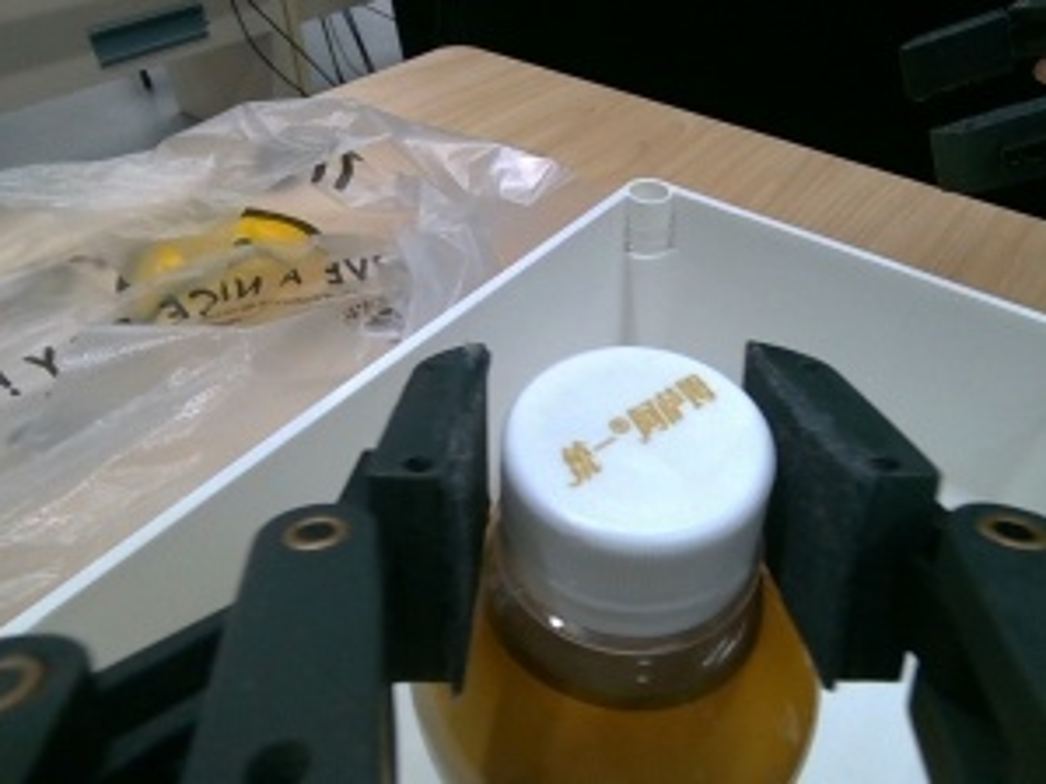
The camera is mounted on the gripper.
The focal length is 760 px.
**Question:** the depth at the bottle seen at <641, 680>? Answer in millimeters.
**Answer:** 82

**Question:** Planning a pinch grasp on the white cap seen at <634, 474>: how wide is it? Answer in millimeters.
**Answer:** 28

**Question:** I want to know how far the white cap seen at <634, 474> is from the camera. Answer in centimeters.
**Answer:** 8.0

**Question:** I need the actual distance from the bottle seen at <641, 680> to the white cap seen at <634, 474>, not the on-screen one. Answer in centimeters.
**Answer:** 2.3

